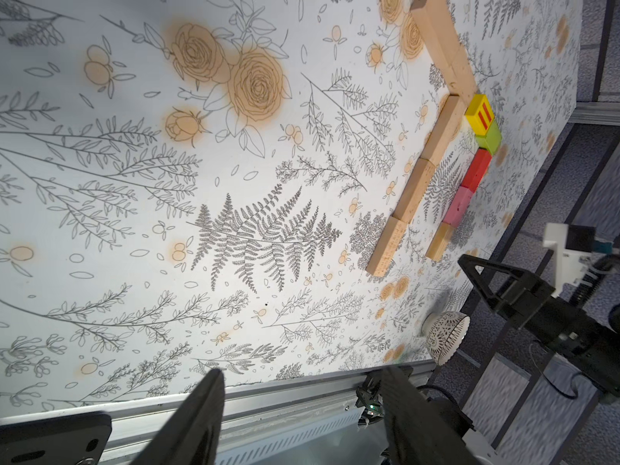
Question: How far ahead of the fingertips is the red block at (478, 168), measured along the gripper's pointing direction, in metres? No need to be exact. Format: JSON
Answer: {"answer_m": 0.34}

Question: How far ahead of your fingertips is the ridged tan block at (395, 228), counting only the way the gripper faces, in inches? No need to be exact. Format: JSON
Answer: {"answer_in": 9}

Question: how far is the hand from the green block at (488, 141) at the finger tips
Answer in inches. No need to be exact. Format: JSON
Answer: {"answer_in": 18}

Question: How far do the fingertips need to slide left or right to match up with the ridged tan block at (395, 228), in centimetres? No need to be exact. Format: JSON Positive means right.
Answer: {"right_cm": 12}

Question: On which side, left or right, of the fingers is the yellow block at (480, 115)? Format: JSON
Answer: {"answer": "right"}

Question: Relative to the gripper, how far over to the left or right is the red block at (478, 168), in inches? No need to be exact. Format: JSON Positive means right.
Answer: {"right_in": 11}

